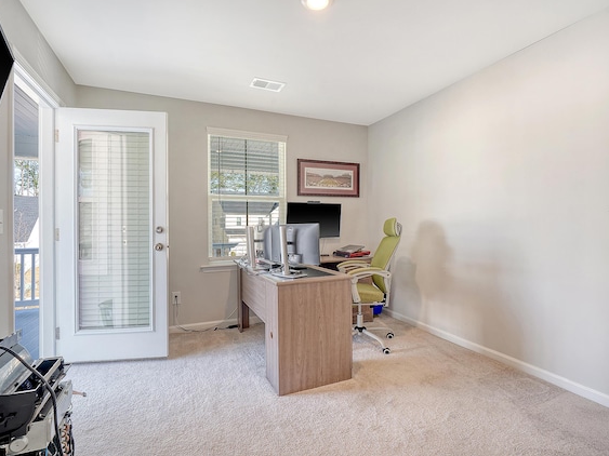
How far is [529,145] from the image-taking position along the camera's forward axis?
234cm

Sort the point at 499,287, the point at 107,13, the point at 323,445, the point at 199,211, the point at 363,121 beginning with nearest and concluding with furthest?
1. the point at 323,445
2. the point at 107,13
3. the point at 499,287
4. the point at 199,211
5. the point at 363,121

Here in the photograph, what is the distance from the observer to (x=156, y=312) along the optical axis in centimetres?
280

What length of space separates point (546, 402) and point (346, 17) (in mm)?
2933

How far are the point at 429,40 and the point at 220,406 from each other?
3048 millimetres

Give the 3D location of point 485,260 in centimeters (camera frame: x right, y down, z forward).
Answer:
(165, 30, 270)

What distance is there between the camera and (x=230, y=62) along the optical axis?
2.65 metres

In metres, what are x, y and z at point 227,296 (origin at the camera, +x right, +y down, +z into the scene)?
(-0.91, 0.81, 3.64)

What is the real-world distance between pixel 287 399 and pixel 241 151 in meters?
2.75

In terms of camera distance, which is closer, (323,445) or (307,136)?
(323,445)

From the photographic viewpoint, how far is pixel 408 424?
1805 millimetres

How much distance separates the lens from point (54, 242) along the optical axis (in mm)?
2688

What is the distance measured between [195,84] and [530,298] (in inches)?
142

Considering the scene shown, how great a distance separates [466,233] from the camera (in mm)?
2884

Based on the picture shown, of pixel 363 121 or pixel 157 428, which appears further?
pixel 363 121

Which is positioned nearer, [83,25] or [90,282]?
[83,25]

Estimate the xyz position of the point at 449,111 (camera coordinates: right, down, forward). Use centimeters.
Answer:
(149, -119, 305)

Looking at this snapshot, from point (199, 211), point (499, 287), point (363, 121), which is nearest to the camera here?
point (499, 287)

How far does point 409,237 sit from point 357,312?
1.10 meters

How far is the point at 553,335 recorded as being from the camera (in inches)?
86.5

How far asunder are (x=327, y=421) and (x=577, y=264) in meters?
2.03

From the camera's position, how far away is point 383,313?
3972 millimetres

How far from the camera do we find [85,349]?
107 inches
